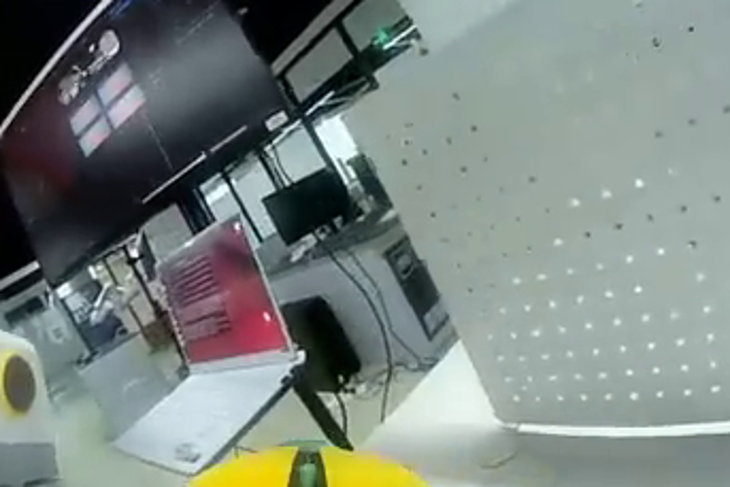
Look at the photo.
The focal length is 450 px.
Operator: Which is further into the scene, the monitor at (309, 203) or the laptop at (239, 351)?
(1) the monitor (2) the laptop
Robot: (1) the monitor
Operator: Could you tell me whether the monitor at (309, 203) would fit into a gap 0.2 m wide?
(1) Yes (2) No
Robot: (2) No
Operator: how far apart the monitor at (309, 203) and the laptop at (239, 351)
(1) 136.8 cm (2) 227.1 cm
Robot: (2) 227.1 cm
